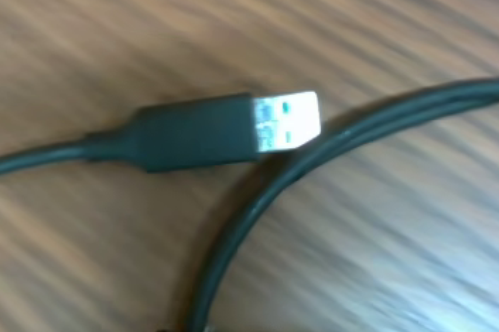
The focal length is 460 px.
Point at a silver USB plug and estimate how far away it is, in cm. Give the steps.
Position in the image: (287, 116)
Edge pixels: (255, 126), (320, 117)
Apparent size = √((320 − 255)² + (126 − 117)²) = 66 px
Actual size ≈ 1.4 cm
Distance = focal length × actual size ÷ apparent size = 460 × 1.4 ÷ 66 = 9.8 cm
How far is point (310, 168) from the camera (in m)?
0.098
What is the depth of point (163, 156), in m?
0.098
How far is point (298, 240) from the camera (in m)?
0.100
